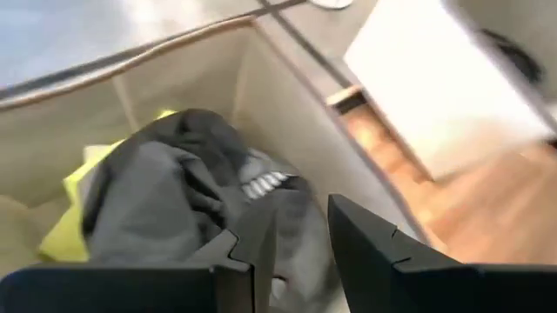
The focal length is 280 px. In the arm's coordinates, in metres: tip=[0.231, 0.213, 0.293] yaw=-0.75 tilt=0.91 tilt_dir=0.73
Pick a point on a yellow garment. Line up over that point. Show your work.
Yellow garment: at (63, 247)
Going straight down, the gripper lands at: (262, 295)
Gap right in the image ≈ -0.202 m
Gap up in the image ≈ 0.029 m
Image right, in the arm's axes = (cos(yaw), sin(yaw)) = (cos(-0.75), sin(-0.75)) = (0.732, -0.682)
Image up, in the arm's axes = (-sin(yaw), cos(yaw)) = (0.682, 0.732)
Move = gap right * image right + gap up * image up = -0.202 * (0.732, -0.682) + 0.029 * (0.682, 0.732) = (-0.128, 0.159) m
New position = tip + move = (0.231, 0.213) + (-0.128, 0.159) = (0.103, 0.372) m
Distance to move = sqrt((-0.128)^2 + 0.159^2) = 0.204 m
Lined up to begin with (within 0.02 m)? 0.204 >= 0.02, so no
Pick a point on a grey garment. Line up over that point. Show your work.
Grey garment: at (161, 214)
Going straight down, the gripper lands at: (262, 295)
Gap right in the image ≈ -0.089 m
Gap up in the image ≈ 0.036 m
Image right, in the arm's axes = (cos(yaw), sin(yaw)) = (cos(-0.75), sin(-0.75)) = (0.732, -0.682)
Image up, in the arm's axes = (-sin(yaw), cos(yaw)) = (0.682, 0.732)
Move = gap right * image right + gap up * image up = -0.089 * (0.732, -0.682) + 0.036 * (0.682, 0.732) = (-0.041, 0.087) m
New position = tip + move = (0.231, 0.213) + (-0.041, 0.087) = (0.190, 0.300) m
Distance to move = sqrt((-0.041)^2 + 0.087^2) = 0.096 m
Lined up to begin with (within 0.02 m)? 0.096 >= 0.02, so no
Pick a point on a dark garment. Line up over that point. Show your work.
Dark garment: at (207, 179)
Going straight down, the gripper lands at: (262, 295)
Gap right in the image ≈ -0.060 m
Gap up in the image ≈ 0.073 m
Image right, in the arm's axes = (cos(yaw), sin(yaw)) = (cos(-0.75), sin(-0.75)) = (0.732, -0.682)
Image up, in the arm's axes = (-sin(yaw), cos(yaw)) = (0.682, 0.732)
Move = gap right * image right + gap up * image up = -0.060 * (0.732, -0.682) + 0.073 * (0.682, 0.732) = (0.006, 0.094) m
New position = tip + move = (0.231, 0.213) + (0.006, 0.094) = (0.237, 0.307) m
Distance to move = sqrt(0.006^2 + 0.094^2) = 0.094 m
Lined up to begin with (within 0.02 m)? 0.094 >= 0.02, so no
